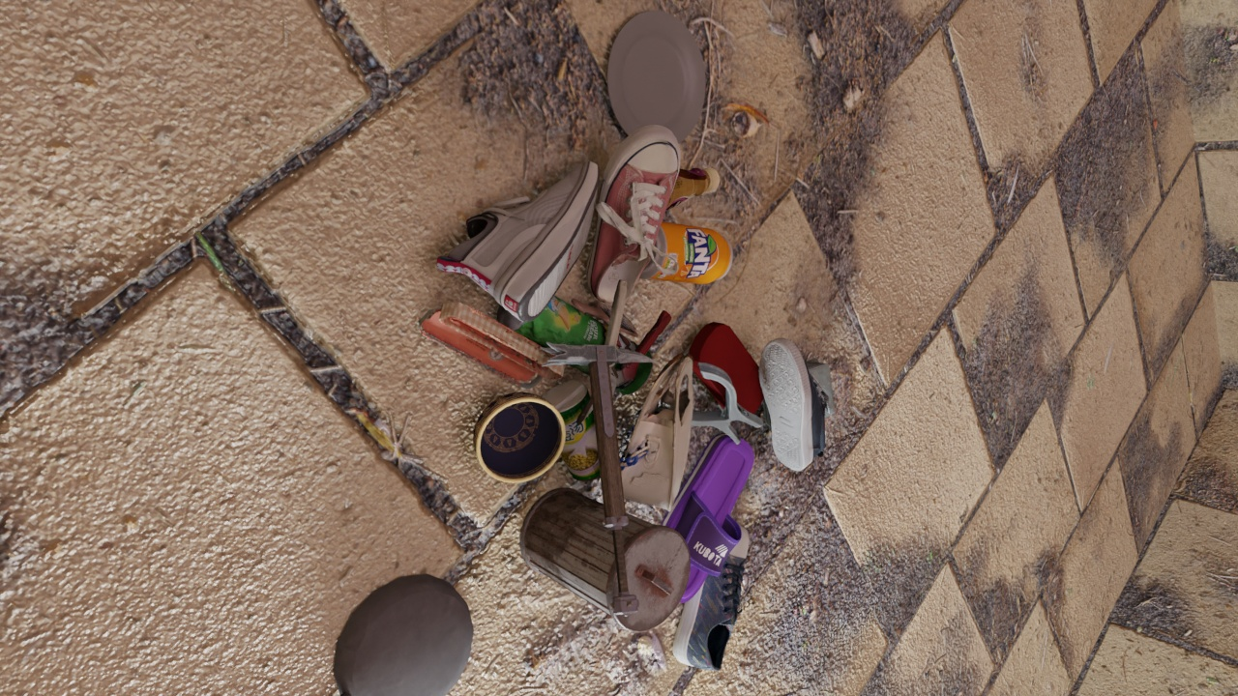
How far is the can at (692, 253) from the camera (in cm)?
122.0
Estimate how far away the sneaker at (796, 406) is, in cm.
137.5
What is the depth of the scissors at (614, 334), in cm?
112.3
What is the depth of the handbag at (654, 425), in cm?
118.1
